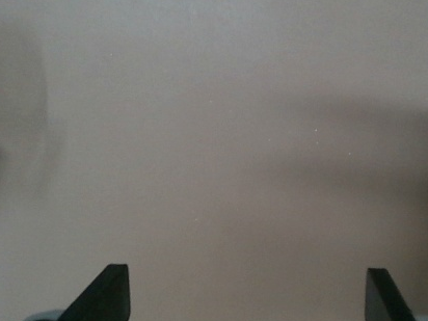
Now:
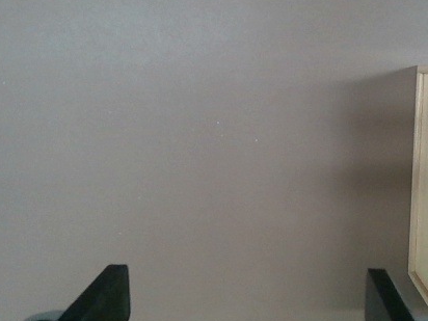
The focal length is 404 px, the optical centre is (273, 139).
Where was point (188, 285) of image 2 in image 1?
[252, 278]
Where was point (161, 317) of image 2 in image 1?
[219, 304]
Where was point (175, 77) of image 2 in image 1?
[282, 78]
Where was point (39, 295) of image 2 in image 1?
[105, 263]
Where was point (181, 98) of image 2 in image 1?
[284, 99]
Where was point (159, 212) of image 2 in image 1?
[239, 205]
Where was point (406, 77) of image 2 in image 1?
out of view
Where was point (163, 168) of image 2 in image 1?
[252, 164]
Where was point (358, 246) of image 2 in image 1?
[425, 271]
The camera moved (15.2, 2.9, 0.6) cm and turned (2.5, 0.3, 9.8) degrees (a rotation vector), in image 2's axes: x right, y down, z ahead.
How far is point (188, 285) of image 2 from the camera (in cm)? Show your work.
In image 1: (252, 278)
Lens distortion: small
Corrected for the turn = (252, 278) rotated by (-2.5, -0.3, -9.8) degrees = (275, 300)
Parallax in x = 275 - 188 = 87 px
Pixels from centre = 275 - 273 = 2 px
Depth = (focal length · move right - pixels from centre · move ahead) / parallax = (404 · 15.2 - 2 · 0.6) / 87 = (6140.8 - 1.2) / 87 = 6139.6 / 87 = 70.6 cm
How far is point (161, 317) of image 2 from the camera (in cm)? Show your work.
In image 1: (219, 304)
Lens distortion: small
Corrected for the turn = (219, 304) rotated by (-2.5, -0.3, -9.8) degrees = (247, 332)
Parallax in x = 247 - 161 = 86 px
Pixels from centre = 247 - 273 = -26 px
Depth = (focal length · move right - pixels from centre · move ahead) / parallax = (404 · 15.2 - (-26) · 0.6) / 86 = (6140.8 - (-15.6)) / 86 = 6156.4 / 86 = 71.6 cm
